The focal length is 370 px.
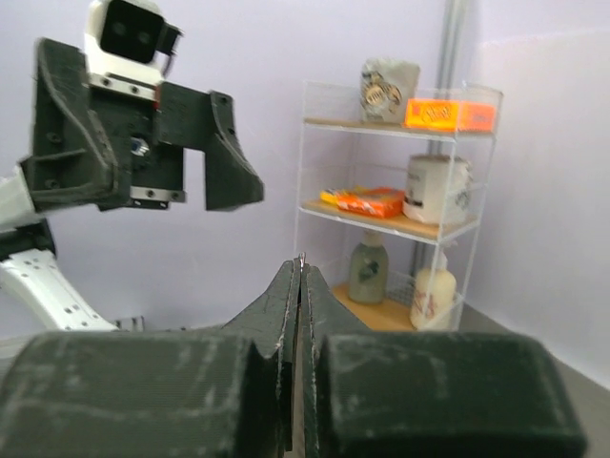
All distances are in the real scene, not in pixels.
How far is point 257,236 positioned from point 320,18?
1.518 feet

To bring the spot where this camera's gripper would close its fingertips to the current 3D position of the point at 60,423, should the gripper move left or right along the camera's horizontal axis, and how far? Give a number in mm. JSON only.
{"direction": "left", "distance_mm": 17}

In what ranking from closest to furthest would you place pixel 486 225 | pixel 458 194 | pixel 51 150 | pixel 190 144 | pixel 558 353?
pixel 51 150
pixel 190 144
pixel 458 194
pixel 558 353
pixel 486 225

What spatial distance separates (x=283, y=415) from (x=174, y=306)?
0.794 metres

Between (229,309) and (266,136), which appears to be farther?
(229,309)

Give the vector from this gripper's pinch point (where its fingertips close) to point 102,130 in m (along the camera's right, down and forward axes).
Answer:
(-0.114, -0.074, 0.062)

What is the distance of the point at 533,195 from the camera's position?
2.451ft

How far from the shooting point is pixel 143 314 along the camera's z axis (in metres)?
0.773

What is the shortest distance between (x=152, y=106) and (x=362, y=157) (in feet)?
2.114

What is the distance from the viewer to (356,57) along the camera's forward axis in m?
0.792

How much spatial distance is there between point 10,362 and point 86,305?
28.9 centimetres

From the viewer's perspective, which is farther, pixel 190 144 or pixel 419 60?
pixel 419 60

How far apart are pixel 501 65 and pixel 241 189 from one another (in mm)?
769

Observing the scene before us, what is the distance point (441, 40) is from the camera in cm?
86.8

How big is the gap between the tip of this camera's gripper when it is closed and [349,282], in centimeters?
73.7

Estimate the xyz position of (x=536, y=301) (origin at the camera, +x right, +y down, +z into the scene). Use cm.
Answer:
(47.2, 14.9, 76.0)

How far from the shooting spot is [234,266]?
2.714 feet

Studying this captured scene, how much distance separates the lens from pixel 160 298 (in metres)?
0.778

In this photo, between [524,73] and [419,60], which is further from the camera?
[419,60]

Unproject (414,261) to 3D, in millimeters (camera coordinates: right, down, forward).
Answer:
(296, 91, 1027)

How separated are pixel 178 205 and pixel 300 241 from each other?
0.279 m

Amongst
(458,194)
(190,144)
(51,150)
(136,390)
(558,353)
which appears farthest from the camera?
(558,353)

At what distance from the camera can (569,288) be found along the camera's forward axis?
698 mm

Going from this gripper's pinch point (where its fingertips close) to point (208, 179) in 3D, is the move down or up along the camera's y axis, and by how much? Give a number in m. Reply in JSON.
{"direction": "up", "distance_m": 0.057}

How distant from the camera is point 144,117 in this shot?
11.33 inches

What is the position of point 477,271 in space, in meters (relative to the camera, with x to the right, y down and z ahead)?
(0.410, 0.102, 0.889)

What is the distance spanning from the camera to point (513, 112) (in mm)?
774
